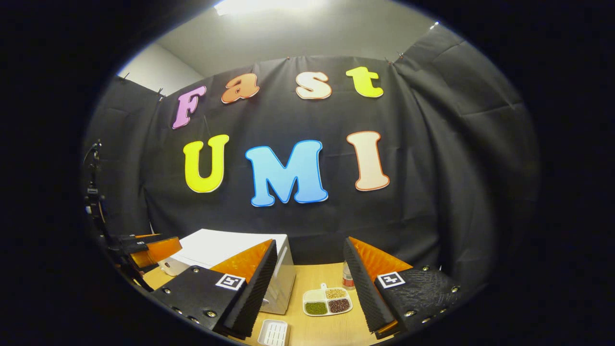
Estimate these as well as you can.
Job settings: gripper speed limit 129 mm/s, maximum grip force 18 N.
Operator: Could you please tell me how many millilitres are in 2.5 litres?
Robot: 2,500 millilitres.
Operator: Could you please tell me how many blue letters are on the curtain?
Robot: Just one.
Operator: Let me know the depth of pixel (280, 167). I need it in centimeters. Return JSON.
Robot: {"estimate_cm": 69.2}
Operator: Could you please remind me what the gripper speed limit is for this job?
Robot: The gripper speed limit is 129 mm/s.
Operator: Okay, pixel (255, 160) versus the point at (226, 247): which one's closer to the camera? Return JSON.
Robot: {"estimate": "point at (226, 247)"}
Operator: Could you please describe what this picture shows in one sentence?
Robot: A fisheye view shows a gripper's two black and orange fingers over a wooden-looking surface with a white boxy object and a divided dish, in front of a black curtain with colourful letters.
Operator: please estimate depth for pixel (305, 87)
I need it in centimeters. Return JSON.
Robot: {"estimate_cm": 70.1}
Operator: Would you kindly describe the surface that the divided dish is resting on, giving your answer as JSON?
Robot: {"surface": "tabletop", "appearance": "light brown, wood-like"}
